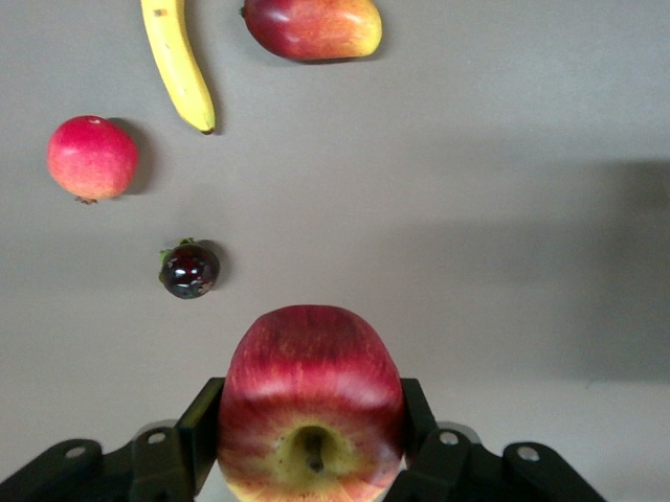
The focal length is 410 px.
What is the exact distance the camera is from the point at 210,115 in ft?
1.297

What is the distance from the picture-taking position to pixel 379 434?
0.127 m

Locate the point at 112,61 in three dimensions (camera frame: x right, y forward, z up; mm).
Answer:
(-226, 402, 195)

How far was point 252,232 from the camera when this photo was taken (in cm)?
45.6

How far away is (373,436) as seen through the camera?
0.416 feet

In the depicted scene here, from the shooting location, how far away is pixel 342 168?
0.428m

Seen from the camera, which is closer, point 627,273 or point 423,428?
point 423,428

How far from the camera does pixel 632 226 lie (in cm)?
43.4

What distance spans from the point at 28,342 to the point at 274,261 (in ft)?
1.124

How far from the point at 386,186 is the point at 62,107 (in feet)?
1.143

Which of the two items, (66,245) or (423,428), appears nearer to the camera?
(423,428)

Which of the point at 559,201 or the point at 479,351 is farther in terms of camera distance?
the point at 479,351

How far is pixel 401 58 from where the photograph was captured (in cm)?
39.1

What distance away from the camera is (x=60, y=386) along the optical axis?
0.535 metres

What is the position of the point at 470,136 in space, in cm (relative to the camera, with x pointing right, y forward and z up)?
(13.5, 41.2, 12.1)

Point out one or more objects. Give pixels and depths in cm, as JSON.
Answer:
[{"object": "apple", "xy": [311, 402], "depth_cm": 12.3}]

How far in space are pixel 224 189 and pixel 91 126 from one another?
13.4cm

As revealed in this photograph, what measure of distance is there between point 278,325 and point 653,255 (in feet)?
1.558
